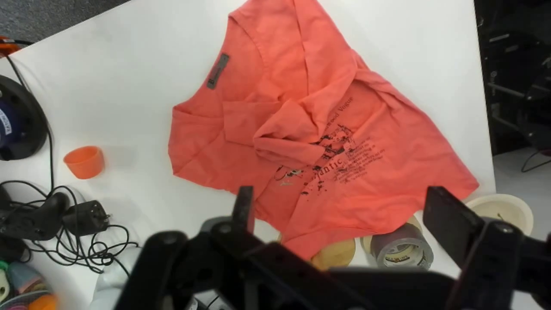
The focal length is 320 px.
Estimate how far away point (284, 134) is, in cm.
52.0
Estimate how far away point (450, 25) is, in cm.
49.0
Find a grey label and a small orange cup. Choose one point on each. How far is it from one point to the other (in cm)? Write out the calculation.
Grey label: at (224, 58), depth ≈ 51.7 cm
Small orange cup: at (83, 159), depth ≈ 57.2 cm
Difference in the image plane ≈ 31.3 cm
Depth difference = 57.2 - 51.7 = 5.5 cm
Total distance = √(difference in the image plane² + depth difference²) = √(31.3² + 5.5²) = 31.8 cm
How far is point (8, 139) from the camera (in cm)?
54.9
